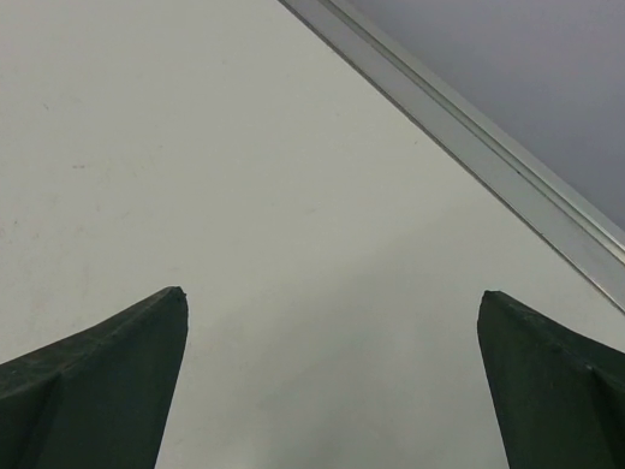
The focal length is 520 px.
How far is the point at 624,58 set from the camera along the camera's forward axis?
26.0cm

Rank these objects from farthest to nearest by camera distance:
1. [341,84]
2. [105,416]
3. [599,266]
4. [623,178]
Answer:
[341,84] > [623,178] > [599,266] > [105,416]

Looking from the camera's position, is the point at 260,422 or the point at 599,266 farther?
the point at 599,266

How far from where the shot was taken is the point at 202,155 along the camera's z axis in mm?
317

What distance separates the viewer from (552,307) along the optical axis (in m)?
0.249

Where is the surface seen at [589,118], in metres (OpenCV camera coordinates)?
(0.163, -0.068, 0.295)

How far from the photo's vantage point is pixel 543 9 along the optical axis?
28.9 cm

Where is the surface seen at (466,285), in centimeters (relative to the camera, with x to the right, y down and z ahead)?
(7.8, 2.6, 25.8)

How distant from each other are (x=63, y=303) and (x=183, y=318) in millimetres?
146

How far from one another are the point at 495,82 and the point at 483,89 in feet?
0.047

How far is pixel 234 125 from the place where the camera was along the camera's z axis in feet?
1.082

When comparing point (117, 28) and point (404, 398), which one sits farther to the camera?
point (117, 28)

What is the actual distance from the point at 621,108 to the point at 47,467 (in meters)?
0.303

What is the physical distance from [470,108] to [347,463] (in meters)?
0.242

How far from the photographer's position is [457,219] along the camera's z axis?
0.921 ft

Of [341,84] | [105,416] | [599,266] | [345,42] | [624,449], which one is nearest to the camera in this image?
[624,449]

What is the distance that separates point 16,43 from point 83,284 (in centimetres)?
22.5

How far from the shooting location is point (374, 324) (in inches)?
9.81

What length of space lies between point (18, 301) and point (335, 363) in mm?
161

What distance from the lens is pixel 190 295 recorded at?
0.263 meters

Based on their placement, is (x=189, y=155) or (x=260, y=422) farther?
(x=189, y=155)

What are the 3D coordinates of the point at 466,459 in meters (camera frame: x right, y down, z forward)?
(0.064, 0.094, 0.212)

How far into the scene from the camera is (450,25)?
0.362m
